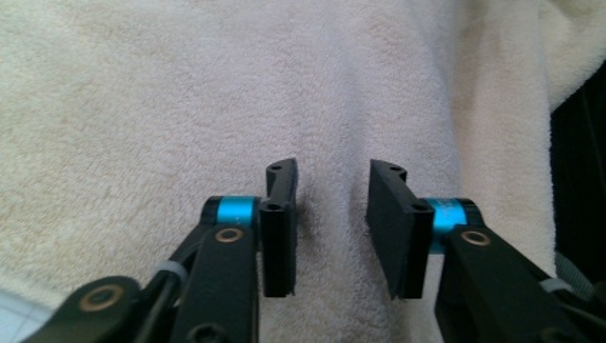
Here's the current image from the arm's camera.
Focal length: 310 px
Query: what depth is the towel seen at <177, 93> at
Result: 0.136 m
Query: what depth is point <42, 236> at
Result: 0.104 m
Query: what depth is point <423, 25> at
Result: 0.184 m
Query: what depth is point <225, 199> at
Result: 0.085 m
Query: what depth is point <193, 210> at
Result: 0.112 m
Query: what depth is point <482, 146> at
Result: 0.177 m
